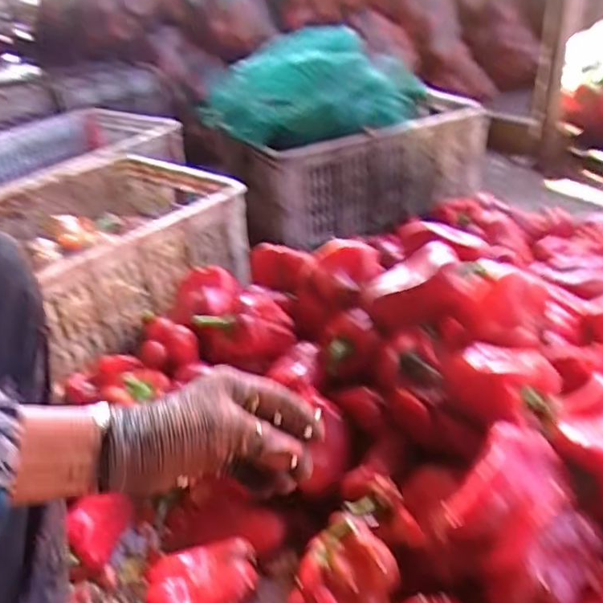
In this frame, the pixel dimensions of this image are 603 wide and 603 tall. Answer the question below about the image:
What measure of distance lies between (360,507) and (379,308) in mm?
218

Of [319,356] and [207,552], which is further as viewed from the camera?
[319,356]

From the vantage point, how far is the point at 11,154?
4.401ft

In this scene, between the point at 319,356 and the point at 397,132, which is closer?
the point at 319,356

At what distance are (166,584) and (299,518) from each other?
7.77 inches

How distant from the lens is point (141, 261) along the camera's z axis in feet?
2.635

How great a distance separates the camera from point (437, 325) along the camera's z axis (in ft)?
2.138

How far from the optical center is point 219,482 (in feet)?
2.401

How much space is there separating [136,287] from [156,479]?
20.77 inches

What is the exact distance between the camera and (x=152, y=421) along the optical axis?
1.150 ft

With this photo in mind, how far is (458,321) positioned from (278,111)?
2.082 feet

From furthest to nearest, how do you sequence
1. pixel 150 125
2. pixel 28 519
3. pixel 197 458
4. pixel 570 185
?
pixel 570 185 → pixel 150 125 → pixel 28 519 → pixel 197 458

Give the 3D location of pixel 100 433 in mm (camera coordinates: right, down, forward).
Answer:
(-120, 79, 340)

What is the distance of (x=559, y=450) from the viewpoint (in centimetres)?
49.9

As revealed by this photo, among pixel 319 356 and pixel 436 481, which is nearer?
pixel 436 481

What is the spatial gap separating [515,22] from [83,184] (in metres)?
2.049

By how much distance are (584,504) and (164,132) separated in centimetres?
104.3

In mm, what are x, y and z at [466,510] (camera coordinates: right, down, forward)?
(138, 175, 473)

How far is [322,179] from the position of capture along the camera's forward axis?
1.054m

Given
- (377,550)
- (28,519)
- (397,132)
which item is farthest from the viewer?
(397,132)

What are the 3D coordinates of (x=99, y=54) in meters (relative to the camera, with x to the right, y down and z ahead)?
(-0.585, -0.718, 1.649)

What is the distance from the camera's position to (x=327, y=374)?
68.8 centimetres

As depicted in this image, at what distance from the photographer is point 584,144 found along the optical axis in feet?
4.968
